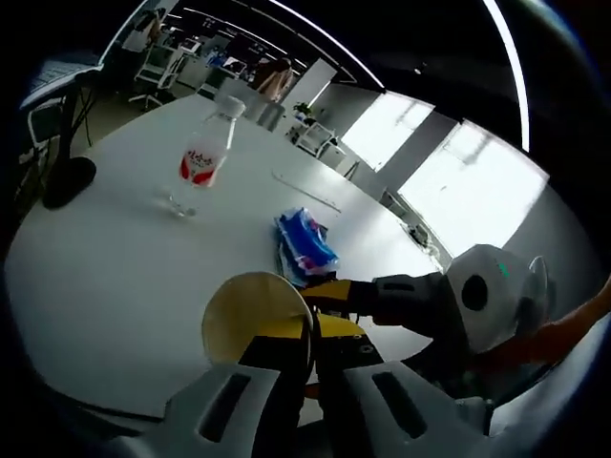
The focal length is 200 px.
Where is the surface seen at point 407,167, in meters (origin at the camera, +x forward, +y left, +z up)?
(2.955, -1.582, 0.985)

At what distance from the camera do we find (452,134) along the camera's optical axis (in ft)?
7.95

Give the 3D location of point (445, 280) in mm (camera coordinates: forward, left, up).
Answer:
(132, -108, -42)

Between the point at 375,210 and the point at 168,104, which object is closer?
the point at 168,104

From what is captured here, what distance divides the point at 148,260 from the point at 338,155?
3.73 metres

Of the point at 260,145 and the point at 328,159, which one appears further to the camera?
the point at 328,159

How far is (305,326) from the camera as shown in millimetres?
95

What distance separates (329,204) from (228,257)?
1.613ft

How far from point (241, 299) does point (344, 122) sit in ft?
17.73

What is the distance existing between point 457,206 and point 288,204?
104.80 inches

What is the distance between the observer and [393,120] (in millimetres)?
3520

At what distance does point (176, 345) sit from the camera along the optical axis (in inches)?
5.16

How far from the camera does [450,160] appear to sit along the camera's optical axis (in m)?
2.41

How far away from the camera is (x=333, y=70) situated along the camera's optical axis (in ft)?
14.72

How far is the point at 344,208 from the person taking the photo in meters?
0.79

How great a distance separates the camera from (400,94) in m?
3.44

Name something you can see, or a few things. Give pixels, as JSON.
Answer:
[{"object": "table", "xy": [115, 268]}]

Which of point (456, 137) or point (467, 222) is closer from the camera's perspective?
point (467, 222)
